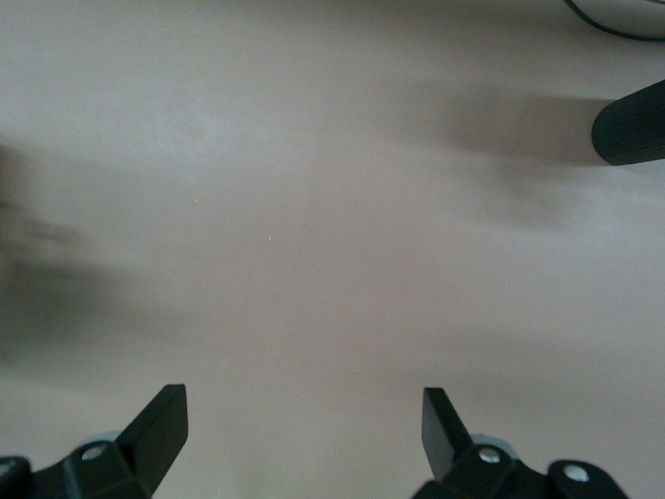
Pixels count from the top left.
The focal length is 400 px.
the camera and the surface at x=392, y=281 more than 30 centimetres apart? Yes
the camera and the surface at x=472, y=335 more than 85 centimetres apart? No
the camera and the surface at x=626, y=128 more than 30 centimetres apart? Yes
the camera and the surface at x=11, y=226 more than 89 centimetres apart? No
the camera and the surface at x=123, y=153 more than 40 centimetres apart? Yes
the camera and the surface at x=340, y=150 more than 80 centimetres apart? No
